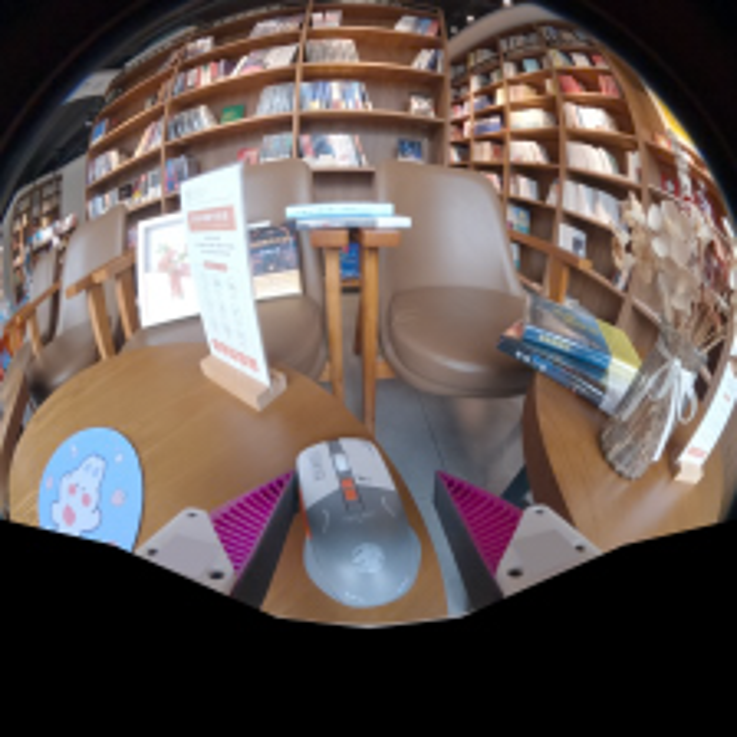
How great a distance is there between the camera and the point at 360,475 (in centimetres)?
13.7

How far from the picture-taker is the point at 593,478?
191mm

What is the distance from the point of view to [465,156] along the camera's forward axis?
283.0 centimetres

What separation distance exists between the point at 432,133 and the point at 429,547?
2061 millimetres

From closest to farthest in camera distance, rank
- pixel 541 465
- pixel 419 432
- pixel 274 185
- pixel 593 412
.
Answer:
1. pixel 541 465
2. pixel 593 412
3. pixel 274 185
4. pixel 419 432

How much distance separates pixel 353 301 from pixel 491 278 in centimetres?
109.7

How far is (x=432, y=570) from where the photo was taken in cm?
14.7

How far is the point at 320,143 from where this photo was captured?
121.7 cm

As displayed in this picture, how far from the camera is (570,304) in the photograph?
5.483ft

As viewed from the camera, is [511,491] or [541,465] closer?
[541,465]

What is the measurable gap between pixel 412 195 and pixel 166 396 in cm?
81.8

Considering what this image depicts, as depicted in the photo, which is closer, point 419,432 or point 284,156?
point 419,432

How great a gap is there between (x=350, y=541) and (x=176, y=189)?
199.2cm

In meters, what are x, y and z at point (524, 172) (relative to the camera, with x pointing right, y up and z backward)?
(1.475, 1.838, -1.929)

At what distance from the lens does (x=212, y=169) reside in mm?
1354

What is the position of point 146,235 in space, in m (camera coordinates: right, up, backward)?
(-0.573, 0.340, -0.506)

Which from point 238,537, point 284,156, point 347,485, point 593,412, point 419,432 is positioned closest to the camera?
point 238,537

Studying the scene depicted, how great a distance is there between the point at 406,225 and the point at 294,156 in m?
1.256

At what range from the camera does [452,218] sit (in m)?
0.789

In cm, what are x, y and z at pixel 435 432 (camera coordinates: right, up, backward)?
(25.1, -24.4, -103.9)

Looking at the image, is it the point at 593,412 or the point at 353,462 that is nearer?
the point at 353,462

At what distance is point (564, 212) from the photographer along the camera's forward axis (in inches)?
57.33

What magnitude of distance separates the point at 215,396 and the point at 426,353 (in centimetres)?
37.9
